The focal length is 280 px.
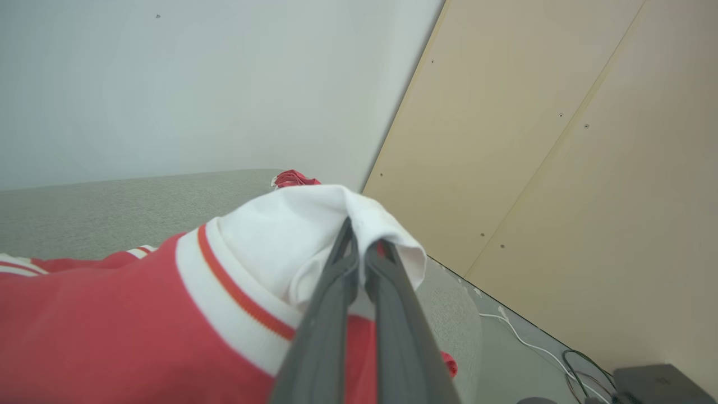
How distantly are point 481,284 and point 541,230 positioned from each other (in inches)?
12.37

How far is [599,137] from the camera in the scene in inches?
32.30

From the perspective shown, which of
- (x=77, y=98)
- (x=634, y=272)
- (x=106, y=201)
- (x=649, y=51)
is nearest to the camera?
(x=106, y=201)

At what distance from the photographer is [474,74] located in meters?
0.943

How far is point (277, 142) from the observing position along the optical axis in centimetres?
68.8

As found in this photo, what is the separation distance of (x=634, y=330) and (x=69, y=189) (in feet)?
4.775

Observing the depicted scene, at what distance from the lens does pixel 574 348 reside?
0.999 m

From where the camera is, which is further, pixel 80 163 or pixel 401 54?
pixel 401 54

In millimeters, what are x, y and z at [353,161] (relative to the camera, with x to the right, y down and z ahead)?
(-26, -200, 1038)

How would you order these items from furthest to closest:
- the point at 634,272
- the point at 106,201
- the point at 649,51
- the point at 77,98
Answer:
the point at 634,272 → the point at 649,51 → the point at 77,98 → the point at 106,201

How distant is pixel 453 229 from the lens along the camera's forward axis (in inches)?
43.73

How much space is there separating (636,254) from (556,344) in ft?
1.443

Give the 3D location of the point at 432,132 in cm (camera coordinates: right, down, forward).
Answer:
(28.4, -31.9, 105.6)

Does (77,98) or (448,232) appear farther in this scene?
(448,232)

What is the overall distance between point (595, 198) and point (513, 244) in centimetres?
29.9

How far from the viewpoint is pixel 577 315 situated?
3.171 ft

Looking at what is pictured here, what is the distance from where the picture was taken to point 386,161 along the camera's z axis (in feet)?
3.841

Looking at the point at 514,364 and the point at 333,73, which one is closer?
the point at 333,73

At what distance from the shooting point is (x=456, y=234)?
43.76 inches

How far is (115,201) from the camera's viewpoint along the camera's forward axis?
0.278 meters

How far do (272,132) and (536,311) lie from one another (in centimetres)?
113.9

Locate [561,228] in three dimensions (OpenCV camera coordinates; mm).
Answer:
(710, 52, 935)

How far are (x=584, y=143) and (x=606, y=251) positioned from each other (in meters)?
0.371
